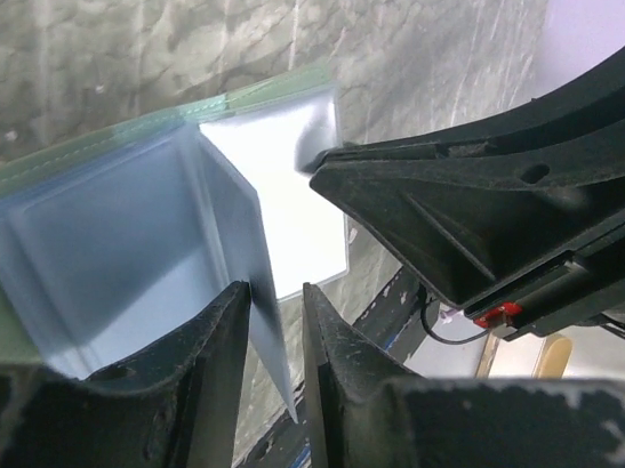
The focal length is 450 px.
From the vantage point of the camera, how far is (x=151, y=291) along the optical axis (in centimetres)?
16.1

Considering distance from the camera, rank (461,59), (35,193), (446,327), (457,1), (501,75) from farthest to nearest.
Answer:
(446,327)
(501,75)
(461,59)
(457,1)
(35,193)

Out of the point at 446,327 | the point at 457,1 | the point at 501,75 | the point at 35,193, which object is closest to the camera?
the point at 35,193

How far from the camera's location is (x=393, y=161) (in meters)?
0.168

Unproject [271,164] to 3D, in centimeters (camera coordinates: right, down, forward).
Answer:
(-1.7, -2.8, 17.9)

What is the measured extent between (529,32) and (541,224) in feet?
1.407

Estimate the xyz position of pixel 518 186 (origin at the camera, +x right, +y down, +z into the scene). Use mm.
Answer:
(65, -15, 143)

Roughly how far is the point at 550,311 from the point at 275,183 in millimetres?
114

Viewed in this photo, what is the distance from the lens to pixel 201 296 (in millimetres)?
181

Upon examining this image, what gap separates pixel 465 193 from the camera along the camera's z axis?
162 mm

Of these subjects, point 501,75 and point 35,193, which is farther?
point 501,75

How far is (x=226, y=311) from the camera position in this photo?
12.1cm

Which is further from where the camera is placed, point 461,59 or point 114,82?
point 461,59

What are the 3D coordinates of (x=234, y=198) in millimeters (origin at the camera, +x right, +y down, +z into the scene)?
(-24, -11, 138)

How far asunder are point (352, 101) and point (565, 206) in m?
0.130

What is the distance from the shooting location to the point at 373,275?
328 millimetres

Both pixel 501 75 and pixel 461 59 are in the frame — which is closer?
pixel 461 59

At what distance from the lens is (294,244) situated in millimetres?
206

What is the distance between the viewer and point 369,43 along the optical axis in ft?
0.799

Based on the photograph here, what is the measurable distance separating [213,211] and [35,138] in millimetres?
65

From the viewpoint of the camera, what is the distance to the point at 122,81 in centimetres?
13.7

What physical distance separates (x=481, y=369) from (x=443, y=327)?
0.367m

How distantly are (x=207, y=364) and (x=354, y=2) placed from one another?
19.9 centimetres
